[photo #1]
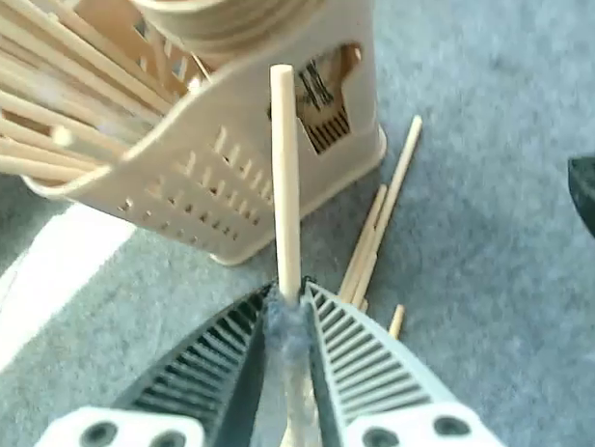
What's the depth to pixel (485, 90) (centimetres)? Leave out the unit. 28.8
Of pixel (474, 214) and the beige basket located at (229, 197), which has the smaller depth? beige basket located at (229, 197)
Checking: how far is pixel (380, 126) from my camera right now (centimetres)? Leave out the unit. 29.7
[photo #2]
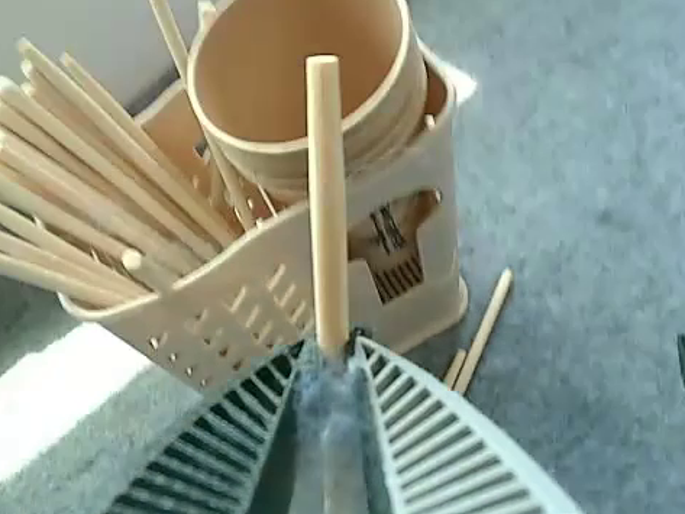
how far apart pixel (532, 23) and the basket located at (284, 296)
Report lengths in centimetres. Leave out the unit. 29.3
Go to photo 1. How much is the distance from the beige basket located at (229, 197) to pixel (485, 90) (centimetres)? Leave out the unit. 18.7
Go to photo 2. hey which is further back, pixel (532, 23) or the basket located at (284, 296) pixel (532, 23)
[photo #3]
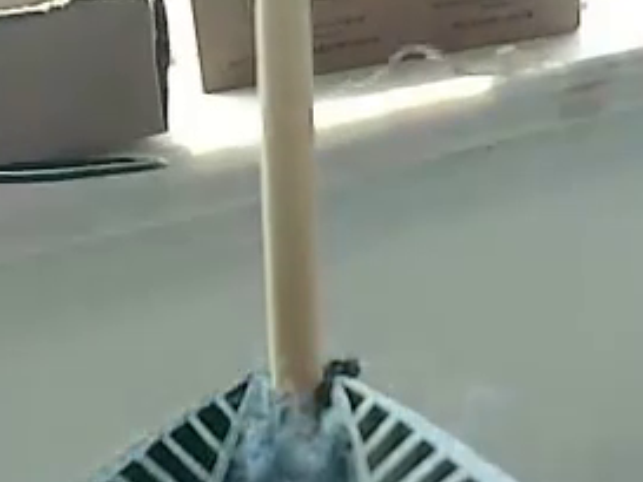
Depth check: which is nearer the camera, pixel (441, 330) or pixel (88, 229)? pixel (88, 229)
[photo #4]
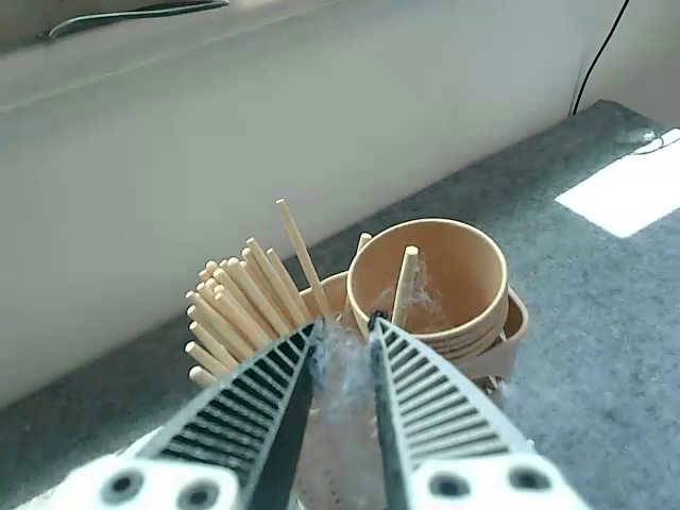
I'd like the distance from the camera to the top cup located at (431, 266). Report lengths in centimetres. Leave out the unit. 26.5
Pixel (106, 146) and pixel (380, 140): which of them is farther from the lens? pixel (380, 140)
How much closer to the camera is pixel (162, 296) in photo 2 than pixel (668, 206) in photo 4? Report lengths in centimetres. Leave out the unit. 28.2
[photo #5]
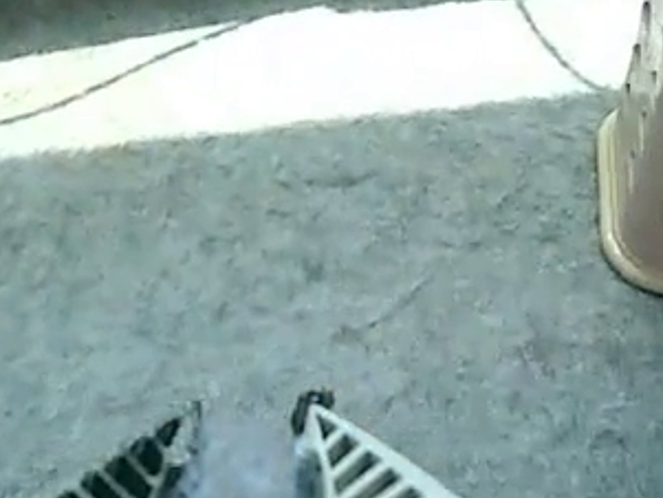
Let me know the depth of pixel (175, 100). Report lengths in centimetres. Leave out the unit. 36.2
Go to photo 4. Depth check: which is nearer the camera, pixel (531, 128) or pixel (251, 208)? pixel (251, 208)
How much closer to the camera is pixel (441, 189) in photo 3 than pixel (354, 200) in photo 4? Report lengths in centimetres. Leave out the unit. 7.7
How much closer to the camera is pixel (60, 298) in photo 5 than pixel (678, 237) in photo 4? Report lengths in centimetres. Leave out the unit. 14.6
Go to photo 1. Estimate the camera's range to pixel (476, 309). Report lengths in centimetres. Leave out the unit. 25.8
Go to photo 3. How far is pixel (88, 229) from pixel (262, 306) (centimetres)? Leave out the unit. 9.7
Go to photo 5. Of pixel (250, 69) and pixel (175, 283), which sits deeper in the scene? pixel (250, 69)
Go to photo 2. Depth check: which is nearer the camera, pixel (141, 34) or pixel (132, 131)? pixel (132, 131)
